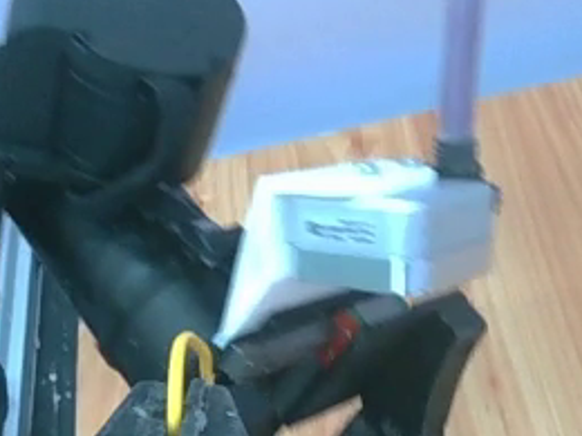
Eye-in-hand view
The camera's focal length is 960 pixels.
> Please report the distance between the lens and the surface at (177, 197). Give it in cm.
30.6 cm
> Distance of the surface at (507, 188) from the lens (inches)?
25.0 in
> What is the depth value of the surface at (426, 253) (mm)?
241 mm
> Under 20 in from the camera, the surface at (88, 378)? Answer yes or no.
no
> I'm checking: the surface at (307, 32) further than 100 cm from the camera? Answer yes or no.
no
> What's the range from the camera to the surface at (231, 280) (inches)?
11.7 in
